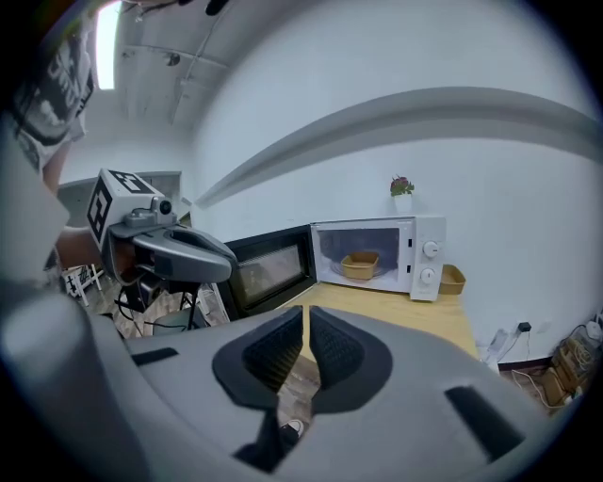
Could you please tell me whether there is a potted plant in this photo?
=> Yes, there is.
Depth estimate for the point at (264, 133), please. (in inches)
=> approx. 32.8 inches
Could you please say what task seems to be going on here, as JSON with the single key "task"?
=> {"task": "using hand-held grippers to put a basket into a microwave or take it out"}
Please tell me the depth of the small plant at (402, 189) as seen from the camera. (in inches)
=> approx. 19.2 inches
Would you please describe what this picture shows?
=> A fisheye view from a gripper shows a white microwave with its door open and a tan basket inside, on a wooden surface against a white wall, with another gripper device at the left.
Which is further into the scene, the point at (296, 276) or the point at (236, 253)?
=> the point at (296, 276)
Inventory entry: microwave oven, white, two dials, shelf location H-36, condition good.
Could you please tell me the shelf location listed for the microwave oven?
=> H-36
